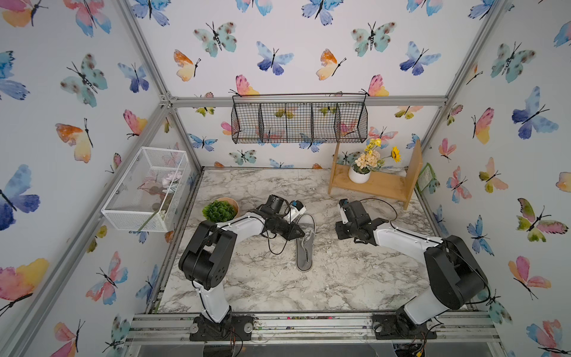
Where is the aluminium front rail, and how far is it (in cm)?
(303, 328), 76.3 cm
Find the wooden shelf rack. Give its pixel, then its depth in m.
(400, 185), 1.065 m
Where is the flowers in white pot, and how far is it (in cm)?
(360, 171), 102.1 cm
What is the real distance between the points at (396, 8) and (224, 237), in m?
0.89
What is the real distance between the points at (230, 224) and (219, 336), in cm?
37.2
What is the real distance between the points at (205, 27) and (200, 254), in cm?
75.7
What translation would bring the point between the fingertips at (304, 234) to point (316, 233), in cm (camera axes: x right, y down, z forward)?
5.7, 0.8, 6.7
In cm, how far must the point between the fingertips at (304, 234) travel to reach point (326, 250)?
12.3
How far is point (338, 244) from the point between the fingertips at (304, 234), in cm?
16.5
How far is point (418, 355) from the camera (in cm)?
71.4
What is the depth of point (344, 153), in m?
1.19
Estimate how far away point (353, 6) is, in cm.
73.3
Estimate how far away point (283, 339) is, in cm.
74.4
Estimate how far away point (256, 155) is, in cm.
121.0
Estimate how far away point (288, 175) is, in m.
1.21
